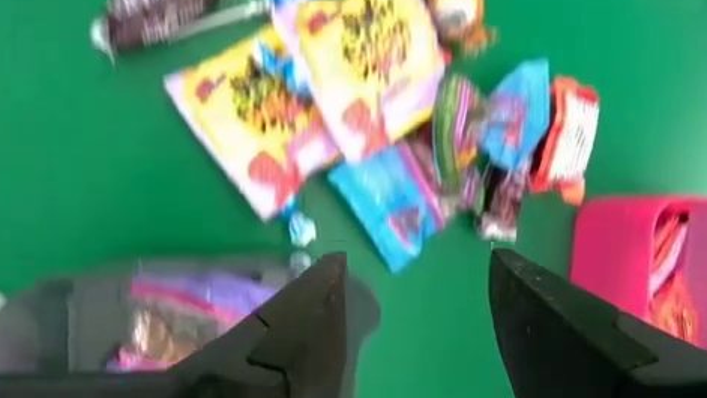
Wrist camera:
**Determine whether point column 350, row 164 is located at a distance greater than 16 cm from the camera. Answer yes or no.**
Yes

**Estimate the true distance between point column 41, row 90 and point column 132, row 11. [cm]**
Just about 5.7 cm.

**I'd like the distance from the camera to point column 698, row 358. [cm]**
Roughly 6.0 cm.

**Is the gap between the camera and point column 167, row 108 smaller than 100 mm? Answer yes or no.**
No

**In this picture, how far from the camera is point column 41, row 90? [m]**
Looks like 0.226 m.

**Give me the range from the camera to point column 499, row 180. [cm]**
About 28.9 cm.

